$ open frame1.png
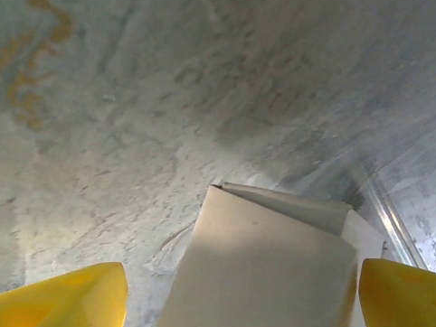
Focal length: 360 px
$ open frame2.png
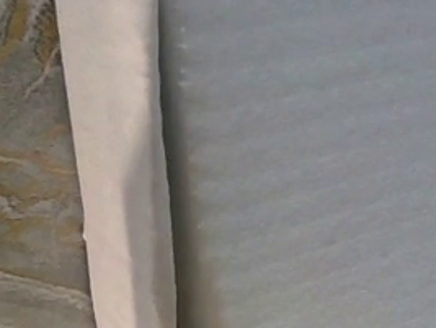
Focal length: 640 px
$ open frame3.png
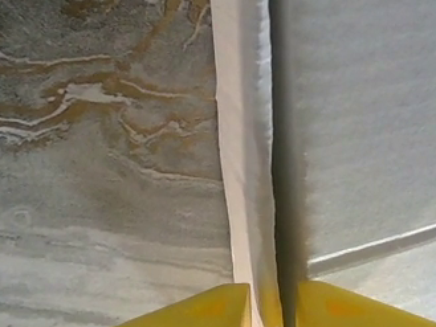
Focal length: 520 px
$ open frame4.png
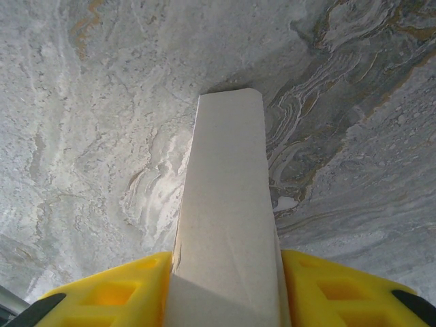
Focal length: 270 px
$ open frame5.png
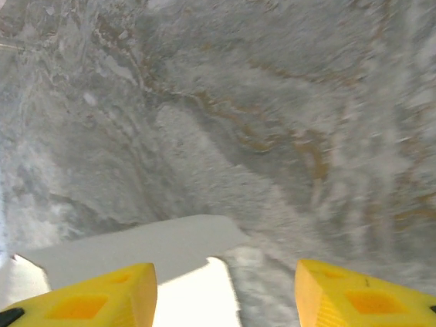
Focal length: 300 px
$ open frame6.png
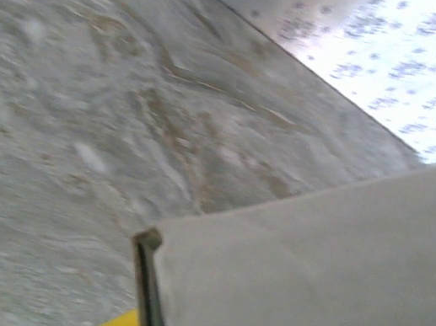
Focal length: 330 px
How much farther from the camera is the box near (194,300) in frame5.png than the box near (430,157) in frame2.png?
4.5 in.
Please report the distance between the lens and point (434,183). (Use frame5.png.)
5.4 in.
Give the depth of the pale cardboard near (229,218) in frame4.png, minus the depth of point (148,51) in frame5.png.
-7.7 in.
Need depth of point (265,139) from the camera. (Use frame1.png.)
3.1 in.
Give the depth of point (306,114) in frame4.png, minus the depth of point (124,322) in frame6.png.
2.8 in.
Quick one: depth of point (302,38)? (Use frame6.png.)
18.5 in.
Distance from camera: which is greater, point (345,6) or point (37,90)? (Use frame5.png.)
Point (37,90).
